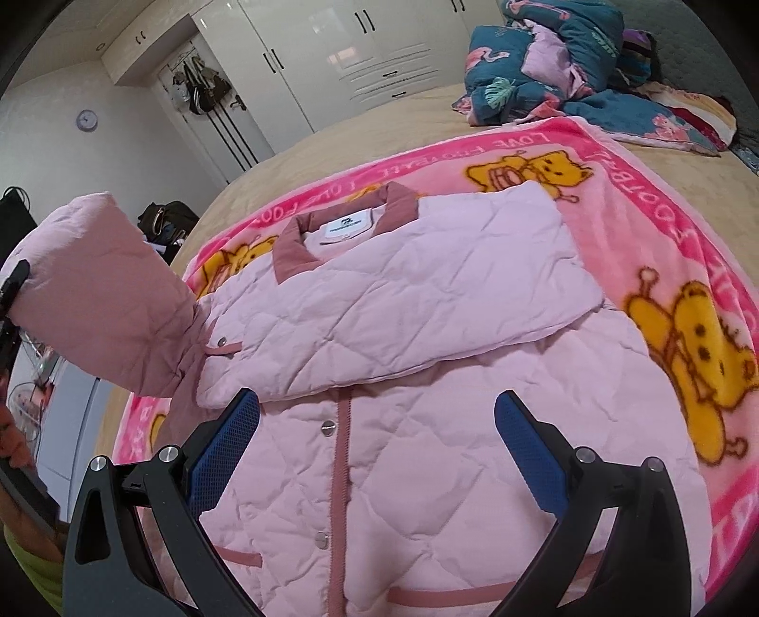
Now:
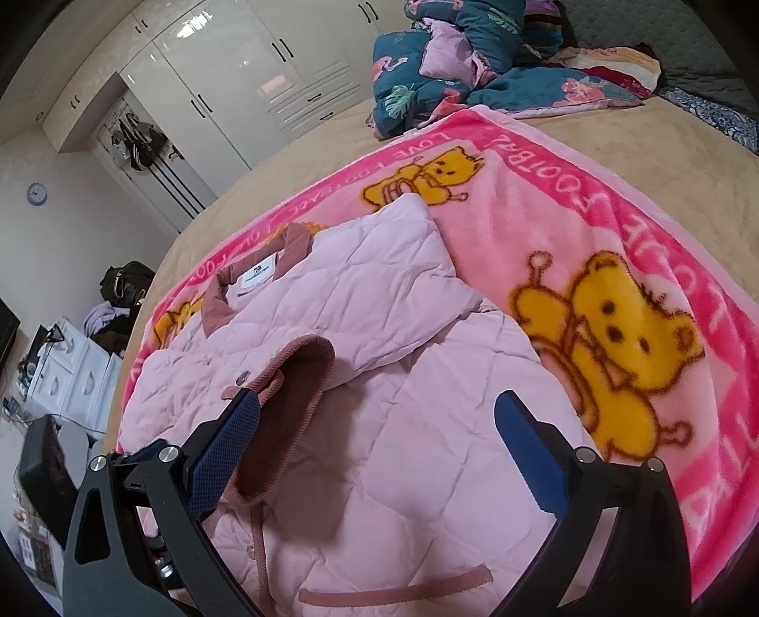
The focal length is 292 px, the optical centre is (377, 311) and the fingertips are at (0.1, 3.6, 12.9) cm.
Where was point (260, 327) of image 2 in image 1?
[363, 277]
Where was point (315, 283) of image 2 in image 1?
[443, 245]
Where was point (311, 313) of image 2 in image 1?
[442, 274]
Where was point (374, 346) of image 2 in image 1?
[520, 321]
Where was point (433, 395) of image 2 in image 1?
[574, 379]
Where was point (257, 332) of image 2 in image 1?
[359, 282]
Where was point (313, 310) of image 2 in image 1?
[445, 272]
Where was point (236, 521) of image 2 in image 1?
[306, 501]
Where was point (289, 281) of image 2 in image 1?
[404, 237]
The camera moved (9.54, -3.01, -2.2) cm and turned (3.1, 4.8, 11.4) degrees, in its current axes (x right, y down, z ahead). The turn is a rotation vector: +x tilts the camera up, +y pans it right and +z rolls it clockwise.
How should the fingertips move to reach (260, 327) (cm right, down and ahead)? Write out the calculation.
In image 1: (363, 277)
Lens distortion: too large to triangulate
Depth: about 30.9 cm
Right of the camera: about -13.2 cm
Down from the camera: about 1.7 cm
Offset = (right, down, depth) - fingertips = (-13.2, 1.7, 30.9) - (0.1, 3.6, 12.9) = (-13.3, -1.9, 18.0) cm
Would closing now pinch that exact spot? no
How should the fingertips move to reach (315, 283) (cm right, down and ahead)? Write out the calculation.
In image 1: (443, 245)
Lens distortion: small
Without the rotation = (443, 245) rotated by (-3.1, -4.8, -11.4) degrees = (405, 253)
Disparity in x = 405 - 315 = 90 px
Pixels from centre = 405 - 377 = 28 px
Depth = (focal length * move right - pixels from centre * move ahead) / disparity = (292 * 9.54 - 28 * (-2.2)) / 90 = (2785.68 - (-61.6)) / 90 = 2847.28 / 90 = 31.6 cm
Right of the camera: about -6.9 cm
Down from the camera: about -3.1 cm
Offset = (right, down, depth) - fingertips = (-6.9, -3.1, 31.6) - (0.1, 3.6, 12.9) = (-7.0, -6.7, 18.7) cm
Would closing now pinch that exact spot? no
